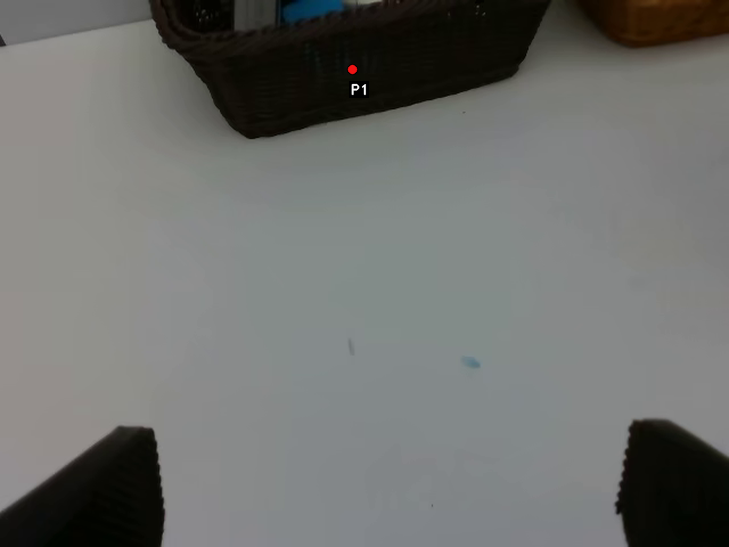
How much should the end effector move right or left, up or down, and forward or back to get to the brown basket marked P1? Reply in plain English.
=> I'd say 0.3 inches left, 2.0 inches up and 11.5 inches forward.
